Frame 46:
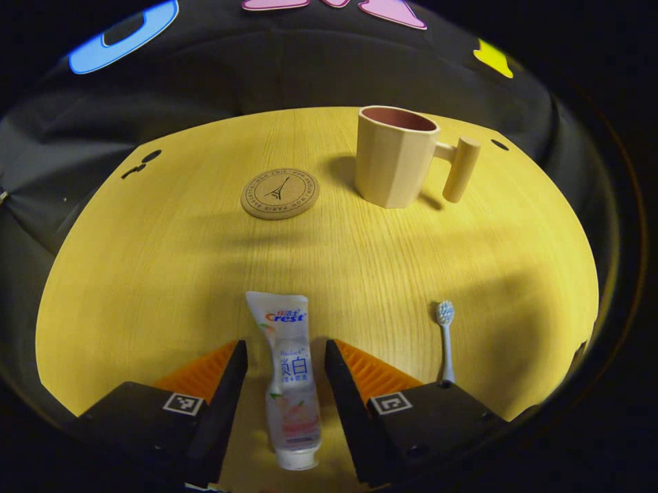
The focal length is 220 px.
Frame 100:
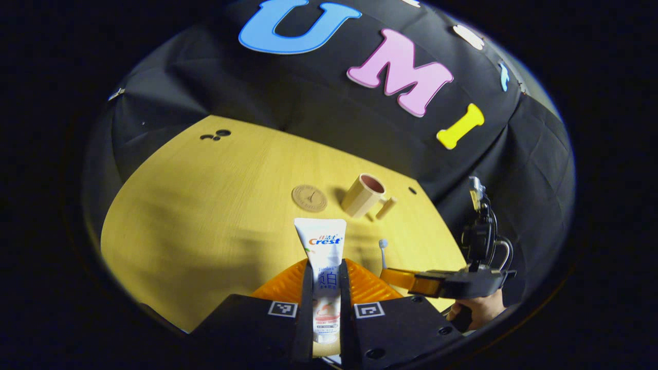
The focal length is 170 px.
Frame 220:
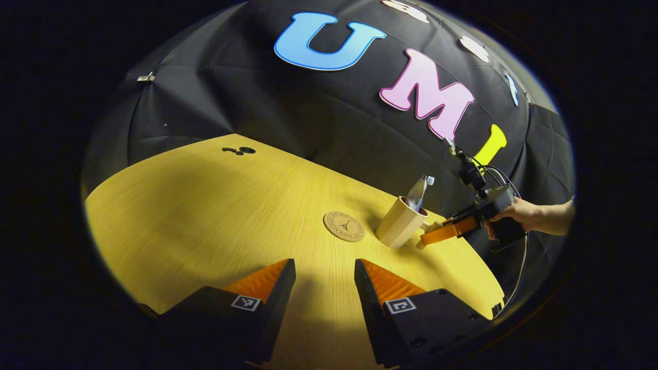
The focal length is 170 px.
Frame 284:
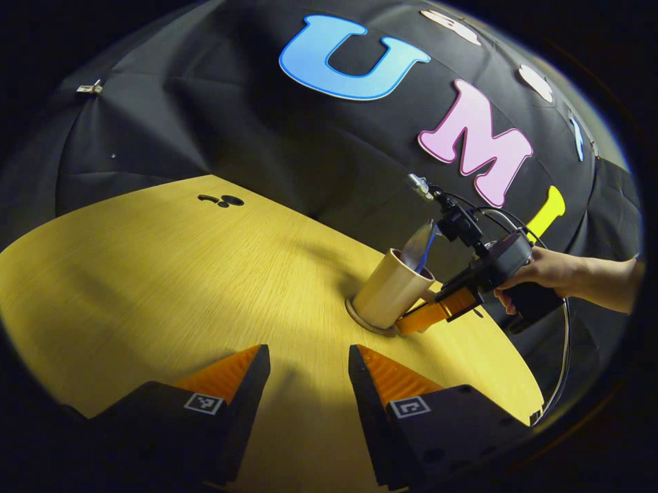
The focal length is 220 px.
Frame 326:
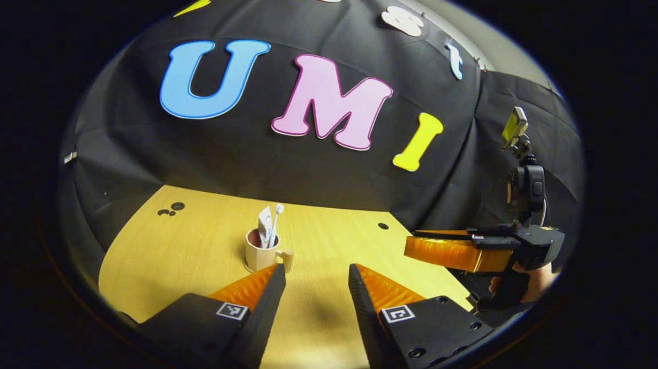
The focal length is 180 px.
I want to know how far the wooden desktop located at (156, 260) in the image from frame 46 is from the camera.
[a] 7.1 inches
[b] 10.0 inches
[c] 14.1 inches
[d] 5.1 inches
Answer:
a
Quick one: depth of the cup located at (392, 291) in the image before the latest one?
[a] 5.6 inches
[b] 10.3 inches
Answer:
b
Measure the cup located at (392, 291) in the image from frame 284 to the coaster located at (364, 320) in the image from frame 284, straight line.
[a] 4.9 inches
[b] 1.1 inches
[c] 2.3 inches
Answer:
c
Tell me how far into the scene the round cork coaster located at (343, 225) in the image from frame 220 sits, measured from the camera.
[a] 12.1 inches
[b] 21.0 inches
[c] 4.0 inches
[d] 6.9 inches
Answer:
a
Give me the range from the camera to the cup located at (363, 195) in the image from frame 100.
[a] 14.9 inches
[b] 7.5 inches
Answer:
a
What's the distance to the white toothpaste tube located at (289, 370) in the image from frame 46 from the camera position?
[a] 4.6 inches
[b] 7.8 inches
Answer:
a
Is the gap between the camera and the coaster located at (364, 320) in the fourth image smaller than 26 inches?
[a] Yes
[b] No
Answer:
a
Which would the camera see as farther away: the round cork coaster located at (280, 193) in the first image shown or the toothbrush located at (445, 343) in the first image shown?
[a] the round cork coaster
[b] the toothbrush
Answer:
a
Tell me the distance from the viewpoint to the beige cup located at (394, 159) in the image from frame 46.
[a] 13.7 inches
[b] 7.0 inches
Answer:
b
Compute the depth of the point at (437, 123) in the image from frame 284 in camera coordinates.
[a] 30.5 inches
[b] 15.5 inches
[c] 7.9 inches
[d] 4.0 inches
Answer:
b
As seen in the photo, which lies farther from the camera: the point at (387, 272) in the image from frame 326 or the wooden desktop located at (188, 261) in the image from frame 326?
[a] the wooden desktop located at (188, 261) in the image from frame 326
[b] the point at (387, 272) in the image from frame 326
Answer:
b
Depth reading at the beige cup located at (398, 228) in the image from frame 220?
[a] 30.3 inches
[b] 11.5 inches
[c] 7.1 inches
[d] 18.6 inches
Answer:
b
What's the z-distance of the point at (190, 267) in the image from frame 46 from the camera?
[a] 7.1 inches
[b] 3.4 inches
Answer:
a
